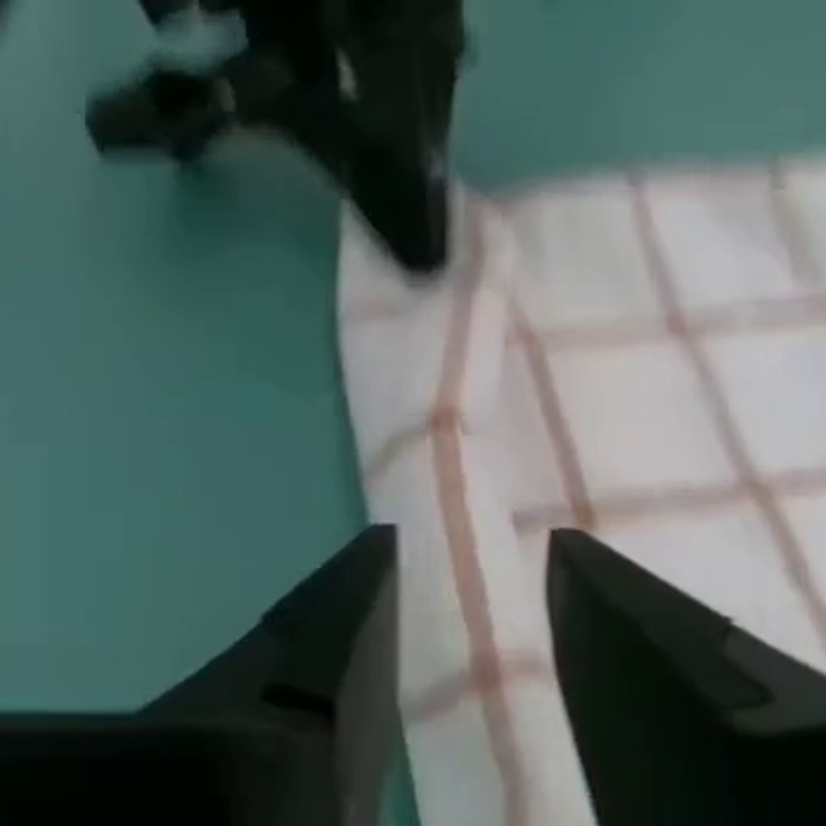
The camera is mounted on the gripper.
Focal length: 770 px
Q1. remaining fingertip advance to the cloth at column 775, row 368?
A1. 0.151 m

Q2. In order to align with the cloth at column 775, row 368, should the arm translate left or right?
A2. right

